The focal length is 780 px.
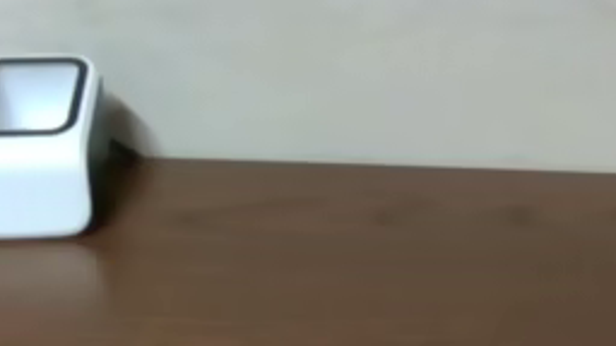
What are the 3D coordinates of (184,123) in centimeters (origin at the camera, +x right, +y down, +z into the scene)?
(-9.4, -3.6, 62.6)

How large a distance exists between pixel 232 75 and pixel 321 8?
85mm

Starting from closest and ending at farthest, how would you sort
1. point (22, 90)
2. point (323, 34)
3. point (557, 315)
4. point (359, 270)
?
point (557, 315) < point (359, 270) < point (22, 90) < point (323, 34)

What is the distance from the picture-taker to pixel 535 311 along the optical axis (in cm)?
42.4

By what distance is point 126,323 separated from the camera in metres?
0.42

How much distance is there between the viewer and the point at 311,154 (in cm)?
62.3

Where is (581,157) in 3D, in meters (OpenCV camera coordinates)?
(0.213, -0.012, 0.596)

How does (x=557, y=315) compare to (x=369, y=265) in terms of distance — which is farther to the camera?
(x=369, y=265)

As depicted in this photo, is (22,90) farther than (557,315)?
Yes

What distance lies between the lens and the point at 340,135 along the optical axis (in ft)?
2.01

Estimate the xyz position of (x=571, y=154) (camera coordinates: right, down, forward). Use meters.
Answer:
(0.205, -0.014, 0.596)

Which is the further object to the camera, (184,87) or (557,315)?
(184,87)

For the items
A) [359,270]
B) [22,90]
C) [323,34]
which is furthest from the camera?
[323,34]

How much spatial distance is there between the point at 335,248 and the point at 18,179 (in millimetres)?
198

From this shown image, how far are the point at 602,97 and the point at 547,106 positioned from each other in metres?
0.04

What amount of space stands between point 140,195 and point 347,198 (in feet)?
0.48

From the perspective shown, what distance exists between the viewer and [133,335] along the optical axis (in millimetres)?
413

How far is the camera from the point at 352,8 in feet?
1.88

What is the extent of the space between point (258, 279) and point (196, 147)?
197mm

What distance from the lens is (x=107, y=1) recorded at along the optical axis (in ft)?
1.95

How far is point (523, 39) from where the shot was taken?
56.7 centimetres

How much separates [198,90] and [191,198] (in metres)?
0.09

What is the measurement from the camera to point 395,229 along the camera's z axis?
516 millimetres
